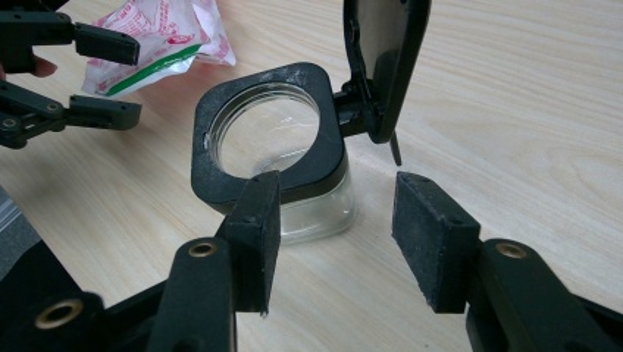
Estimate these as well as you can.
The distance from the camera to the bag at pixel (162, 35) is 27.6 cm.
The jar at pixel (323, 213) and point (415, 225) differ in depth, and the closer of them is point (415, 225).
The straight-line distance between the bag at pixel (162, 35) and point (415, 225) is 28.1 cm.
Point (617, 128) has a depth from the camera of 20.2 cm.
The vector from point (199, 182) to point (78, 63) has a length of 32.6 cm.
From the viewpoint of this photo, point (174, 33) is 27.3 cm away.
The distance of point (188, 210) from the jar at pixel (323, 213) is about 10.3 cm.
